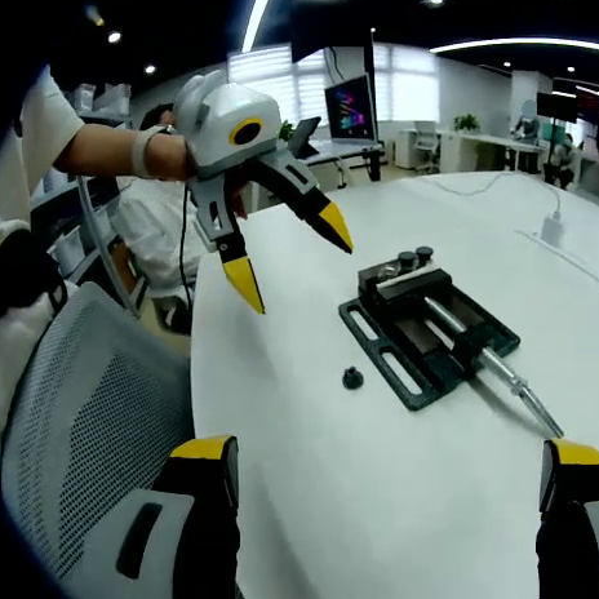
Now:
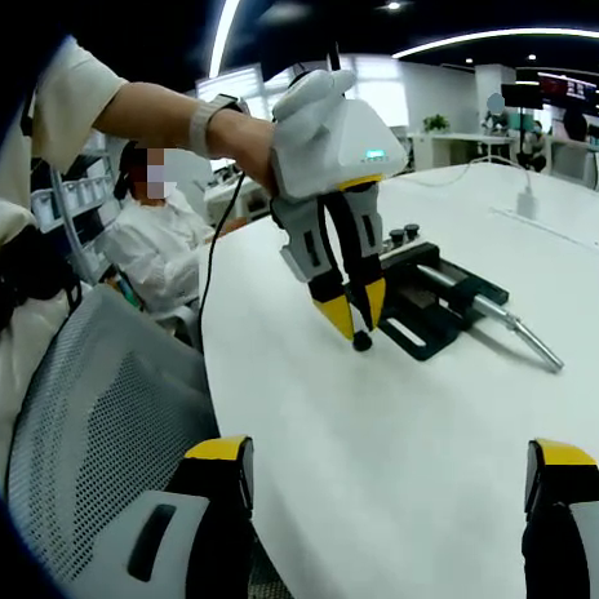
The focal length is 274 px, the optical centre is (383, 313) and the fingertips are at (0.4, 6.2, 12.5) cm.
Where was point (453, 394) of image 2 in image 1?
[443, 453]
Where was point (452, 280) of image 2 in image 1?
[461, 324]
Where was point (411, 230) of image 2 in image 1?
[423, 254]
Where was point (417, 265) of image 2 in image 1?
[425, 297]
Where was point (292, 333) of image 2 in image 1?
[282, 355]
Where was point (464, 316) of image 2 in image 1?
[467, 367]
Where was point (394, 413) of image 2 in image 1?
[377, 466]
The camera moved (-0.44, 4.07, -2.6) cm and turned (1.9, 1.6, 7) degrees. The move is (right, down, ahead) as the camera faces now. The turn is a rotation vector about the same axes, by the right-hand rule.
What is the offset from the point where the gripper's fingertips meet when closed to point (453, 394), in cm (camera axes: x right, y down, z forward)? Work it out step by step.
In image 1: (443, 453)
Lens distortion: too large to triangulate
Depth: about 20.4 cm
Right of the camera: about 5.5 cm
Down from the camera: about 6.3 cm
Offset = (right, down, depth) - fingertips = (5.5, 6.3, 20.4) - (0.4, 6.2, 12.5) = (5.1, 0.1, 7.9) cm
Between the fingers? no
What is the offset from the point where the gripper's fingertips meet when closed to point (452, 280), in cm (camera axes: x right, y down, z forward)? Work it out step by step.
In image 1: (461, 324)
Lens distortion: small
With the camera's turn undone = (461, 324) rotated by (-1.9, -1.6, -7) degrees = (454, 324)
Shift in y = 324 - 280 = 44 px
Pixels from centre = 324 - 313 = 11 px
Depth = (focal length * move down - pixels from centre * move ahead) / shift = (274 * 4.07 - 11 * (-2.6)) / 44 = (1115.18 - (-28.6)) / 44 = 1143.78 / 44 = 26.0 cm
Right of the camera: about 6.8 cm
Down from the camera: about -3.2 cm
Offset = (right, down, depth) - fingertips = (6.8, -3.2, 26.0) - (0.4, 6.2, 12.5) = (6.4, -9.4, 13.5) cm
Between the fingers? no
